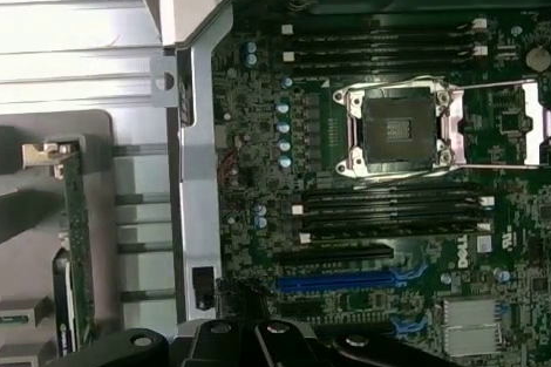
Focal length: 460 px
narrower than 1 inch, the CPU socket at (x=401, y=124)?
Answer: no
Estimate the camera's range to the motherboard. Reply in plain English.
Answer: The range from the camera to the motherboard is 14.1 inches.
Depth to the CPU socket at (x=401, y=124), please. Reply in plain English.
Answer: From the lens, the CPU socket at (x=401, y=124) is about 14.1 inches away.
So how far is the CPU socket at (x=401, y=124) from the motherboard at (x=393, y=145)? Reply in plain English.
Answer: As the crow flies, the CPU socket at (x=401, y=124) to the motherboard at (x=393, y=145) is 0.7 inches.
